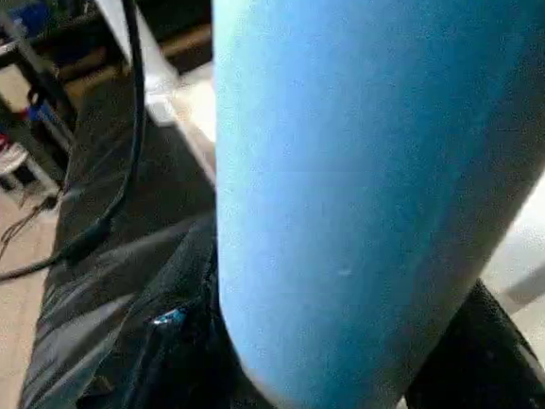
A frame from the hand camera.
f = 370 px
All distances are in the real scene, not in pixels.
Measure the straight-line distance from the spot at x=196, y=251 to the spot at x=296, y=163. A rough figure will do. Don't use digits.
=> four centimetres
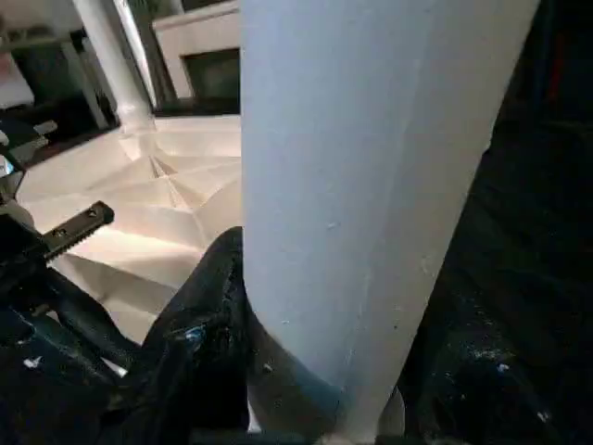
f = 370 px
Measure the straight-line distance from the leg at x=371, y=185 to the spot at x=268, y=85. A rough figure will do. Don't use digits.
=> two centimetres
